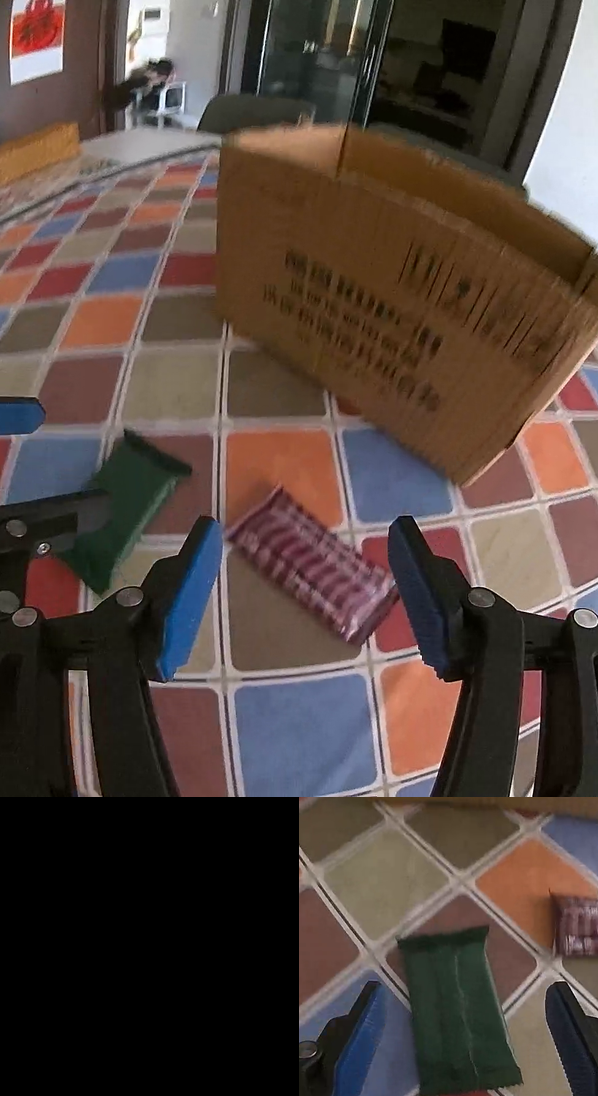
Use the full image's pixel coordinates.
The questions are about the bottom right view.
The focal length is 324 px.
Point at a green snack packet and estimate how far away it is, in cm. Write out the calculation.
Location: (457, 1011)
Edges: (412, 1018), (500, 1006)
Size in the image = √((500 − 412)² + (1018 − 1006)²) = 89 px
True size ≈ 4.7 cm
Depth = focal length × true size / size in the image = 324 × 4.7 / 89 = 17.1 cm
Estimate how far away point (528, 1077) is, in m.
0.15
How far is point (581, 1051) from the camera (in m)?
0.08
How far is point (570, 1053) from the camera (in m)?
0.08
